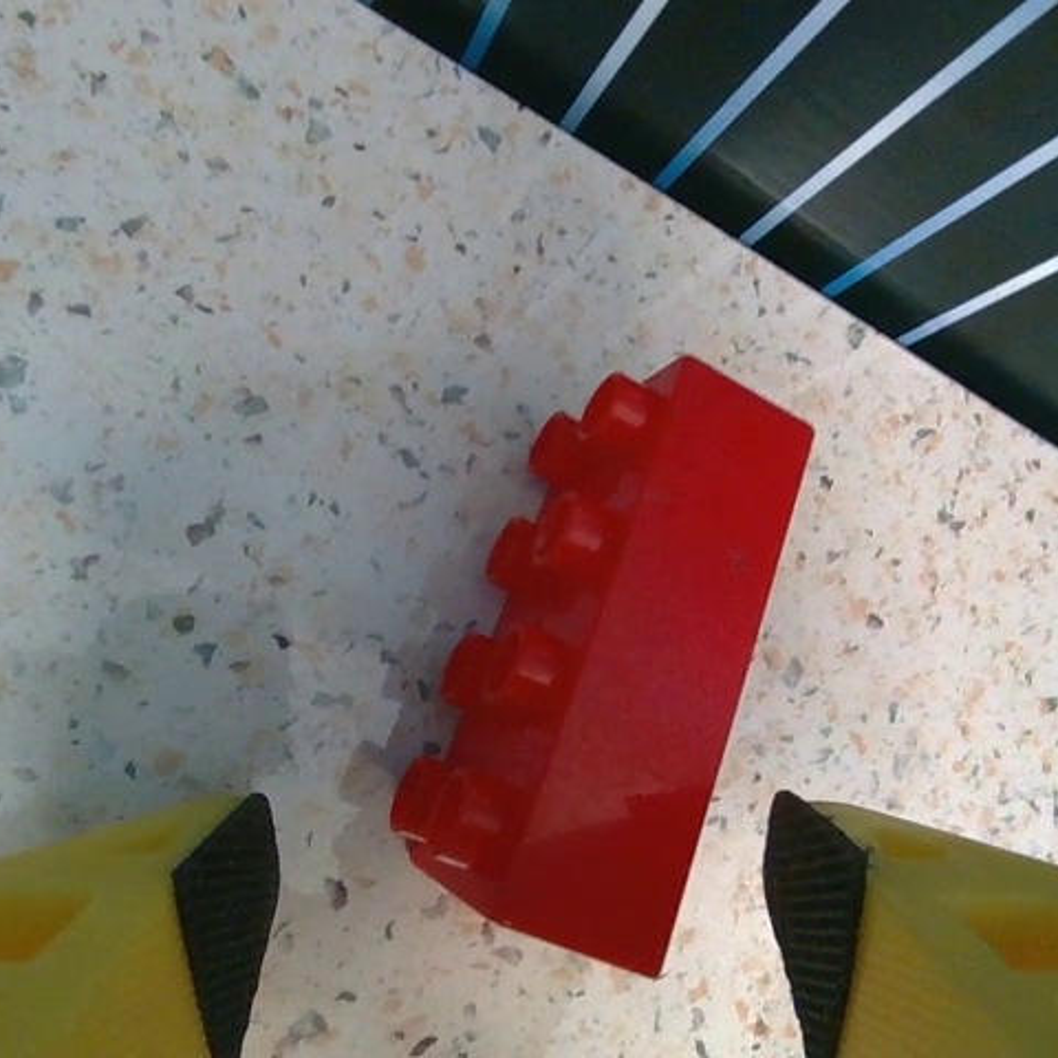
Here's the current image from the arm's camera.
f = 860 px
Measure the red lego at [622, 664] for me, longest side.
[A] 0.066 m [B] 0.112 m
A
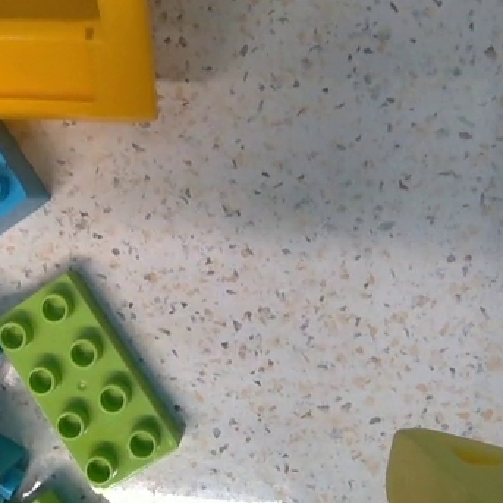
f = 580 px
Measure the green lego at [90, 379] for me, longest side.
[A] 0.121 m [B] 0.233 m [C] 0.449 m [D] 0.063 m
D
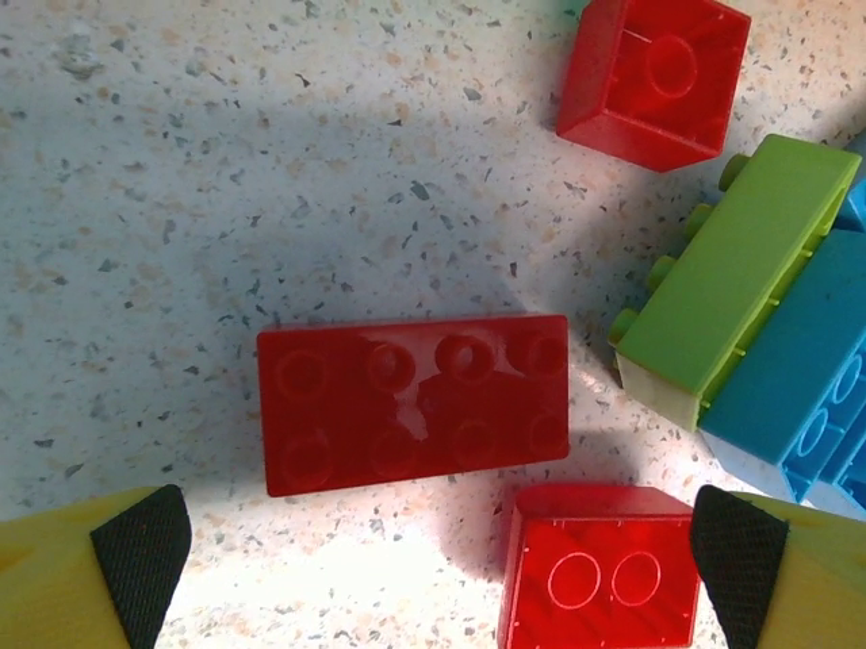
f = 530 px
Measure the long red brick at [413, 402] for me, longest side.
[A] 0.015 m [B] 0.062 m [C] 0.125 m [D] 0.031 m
B
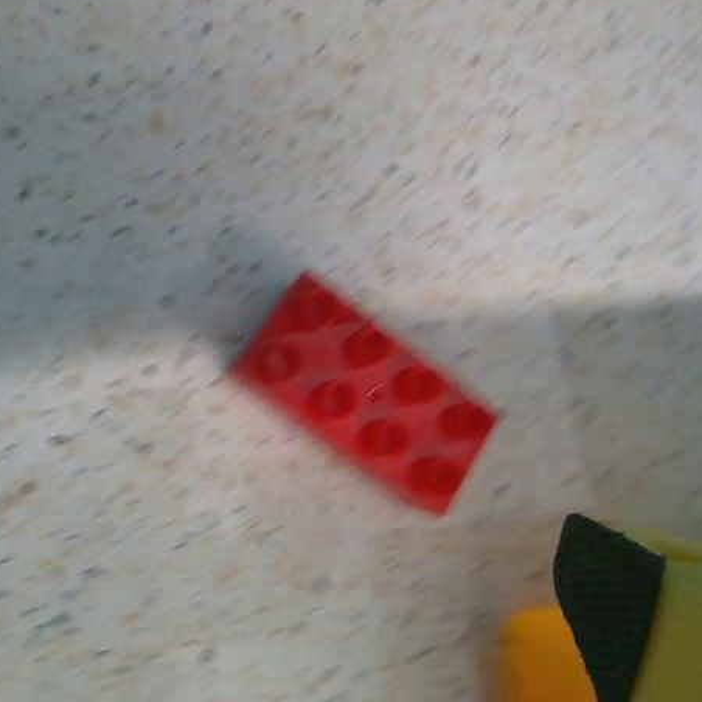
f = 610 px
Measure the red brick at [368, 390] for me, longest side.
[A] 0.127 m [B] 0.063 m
B
